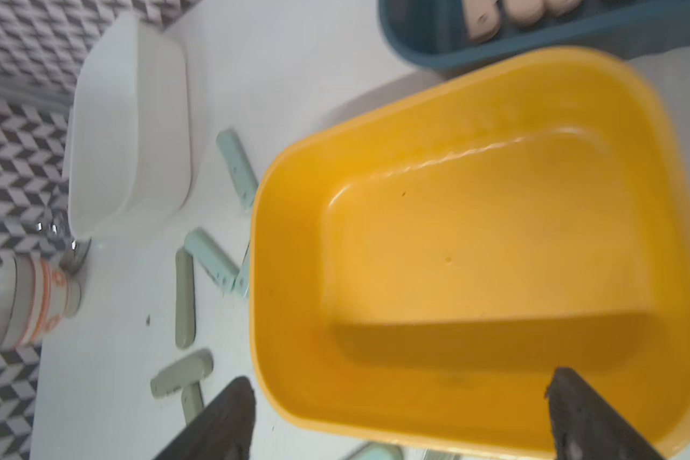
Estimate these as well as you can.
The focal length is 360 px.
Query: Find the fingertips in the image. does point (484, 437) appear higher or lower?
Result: lower
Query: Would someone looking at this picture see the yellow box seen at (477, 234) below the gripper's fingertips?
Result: no
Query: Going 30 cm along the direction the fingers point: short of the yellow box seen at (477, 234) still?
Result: no
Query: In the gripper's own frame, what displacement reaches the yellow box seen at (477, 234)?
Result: right 6.4 cm / down 3.9 cm / forward 12.7 cm
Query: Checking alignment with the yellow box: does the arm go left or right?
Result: right
